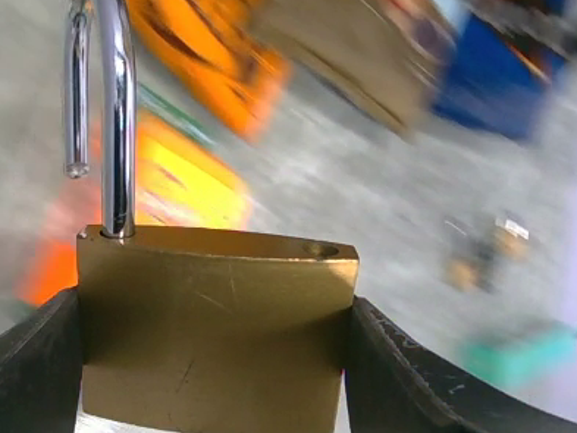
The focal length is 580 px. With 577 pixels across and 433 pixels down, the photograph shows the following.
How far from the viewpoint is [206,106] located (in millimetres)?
359

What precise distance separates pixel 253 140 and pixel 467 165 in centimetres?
30.5

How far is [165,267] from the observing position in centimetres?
12.8

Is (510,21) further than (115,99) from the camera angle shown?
Yes

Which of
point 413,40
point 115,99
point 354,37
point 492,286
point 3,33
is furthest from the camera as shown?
point 492,286

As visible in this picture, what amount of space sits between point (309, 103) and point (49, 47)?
0.687 ft

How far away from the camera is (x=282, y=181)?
17.67 inches

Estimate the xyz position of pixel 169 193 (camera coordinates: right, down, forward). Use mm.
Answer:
(-63, -12, 300)

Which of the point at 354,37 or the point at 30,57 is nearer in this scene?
the point at 30,57

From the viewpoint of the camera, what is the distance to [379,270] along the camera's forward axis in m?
0.545

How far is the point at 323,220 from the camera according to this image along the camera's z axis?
1.592 feet

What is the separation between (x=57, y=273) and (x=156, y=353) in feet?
0.627

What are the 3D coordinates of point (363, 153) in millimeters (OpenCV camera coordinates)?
(65, -55, 513)

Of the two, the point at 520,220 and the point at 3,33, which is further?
the point at 520,220

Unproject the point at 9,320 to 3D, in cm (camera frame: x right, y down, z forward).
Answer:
(-15.7, 5.9, 31.0)

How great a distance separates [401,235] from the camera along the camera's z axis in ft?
1.853

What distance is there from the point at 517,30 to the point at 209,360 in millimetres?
492

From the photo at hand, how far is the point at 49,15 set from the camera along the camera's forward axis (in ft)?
1.029

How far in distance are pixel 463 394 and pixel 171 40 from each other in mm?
276

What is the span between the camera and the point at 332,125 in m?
0.483

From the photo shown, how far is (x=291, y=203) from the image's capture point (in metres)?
0.457

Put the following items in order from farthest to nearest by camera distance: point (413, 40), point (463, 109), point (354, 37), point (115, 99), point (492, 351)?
1. point (492, 351)
2. point (463, 109)
3. point (413, 40)
4. point (354, 37)
5. point (115, 99)
